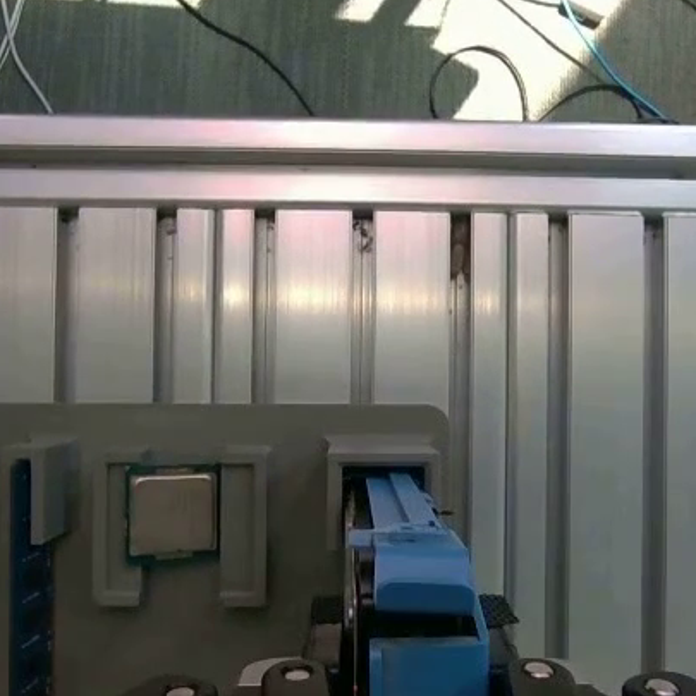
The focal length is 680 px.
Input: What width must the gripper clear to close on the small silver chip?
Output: About 3 cm across.
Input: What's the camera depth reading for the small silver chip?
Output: About 26 cm.
